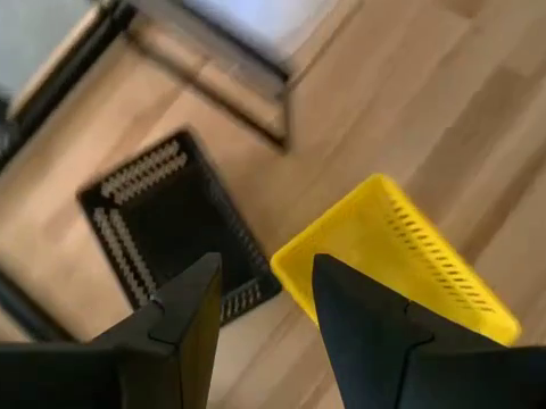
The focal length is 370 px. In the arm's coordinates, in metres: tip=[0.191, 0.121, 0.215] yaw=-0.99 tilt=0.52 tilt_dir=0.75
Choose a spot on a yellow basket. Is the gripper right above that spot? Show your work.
Yellow basket: pixel (397, 267)
Going straight down, the gripper lands at: (276, 269)
Error right in the picture ≈ 0.109 m
Error up in the picture ≈ 0.002 m
Picture right, in the arm's axes = (cos(yaw), sin(yaw)) = (cos(-0.99), sin(-0.99)) = (0.549, -0.836)
Picture up, in the arm's axes = (-sin(yaw), cos(yaw)) = (0.836, 0.549)
Move = error right × picture right + error up × picture up = 0.109 × (0.549, -0.836) + 0.002 × (0.836, 0.549) = (0.062, -0.090) m
New position = tip + move = (0.191, 0.121) + (0.062, -0.090) = (0.253, 0.031) m
Distance to move = √(0.062² + (-0.090)²) = 0.109 m
Lined up (within 0.02 m)? 0.109 ≥ 0.02, so no
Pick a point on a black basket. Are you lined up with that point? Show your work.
Black basket: pixel (176, 227)
Going straight down, the gripper lands at: (276, 269)
Error right in the picture ≈ -0.095 m
Error up in the picture ≈ 0.040 m
Picture right, in the arm's axes = (cos(yaw), sin(yaw)) = (cos(-0.99), sin(-0.99)) = (0.549, -0.836)
Picture up, in the arm's axes = (-sin(yaw), cos(yaw)) = (0.836, 0.549)
Move = error right × picture right + error up × picture up = -0.095 × (0.549, -0.836) + 0.040 × (0.836, 0.549) = (-0.019, 0.101) m
New position = tip + move = (0.191, 0.121) + (-0.019, 0.101) = (0.172, 0.222) m
Distance to move = √((-0.019)² + 0.101²) = 0.103 m
Lined up (within 0.02 m)? 0.103 ≥ 0.02, so no
